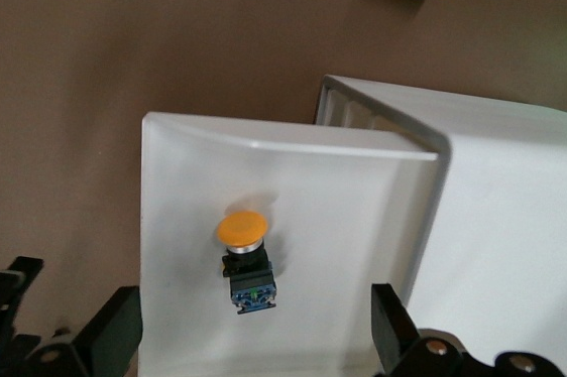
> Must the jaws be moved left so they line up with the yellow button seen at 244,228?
Yes.
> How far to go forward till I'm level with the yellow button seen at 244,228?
13.0 centimeters.
